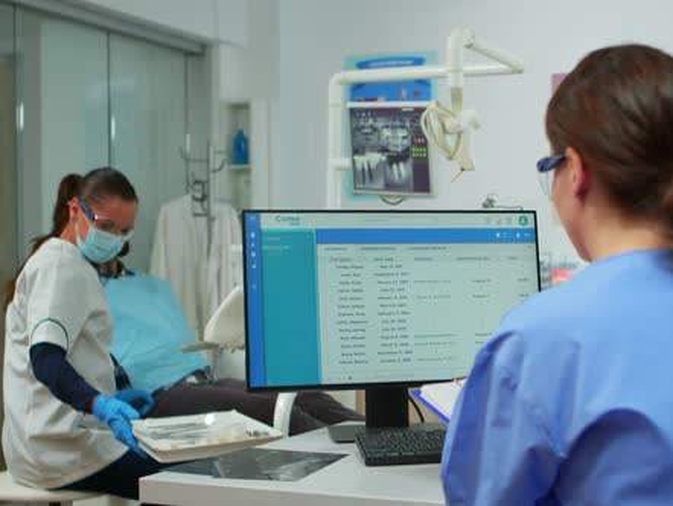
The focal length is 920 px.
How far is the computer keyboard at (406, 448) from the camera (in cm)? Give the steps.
Opposite edges: (356, 444), (444, 439)
Actual span ≈ 13.8 cm
Apparent span = √((444 − 356)² + (444 − 439)²) = 88 px
Depth = focal length × actual span ÷ apparent span = 920 × 13.8 ÷ 88 = 144.3 cm
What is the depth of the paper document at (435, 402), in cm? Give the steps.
Opposite edges: (410, 392), (459, 392)
Actual span ≈ 7.6 cm
Apparent span = 459 − 410 = 49 px
Depth = focal length × actual span ÷ apparent span = 920 × 7.6 ÷ 49 = 142.7 cm
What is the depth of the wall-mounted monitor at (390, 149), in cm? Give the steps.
Opposite edges: (388, 104), (388, 194)
Actual span ≈ 20.9 cm
Apparent span = 194 − 104 = 90 px
Depth = focal length × actual span ÷ apparent span = 920 × 20.9 ÷ 90 = 213.6 cm
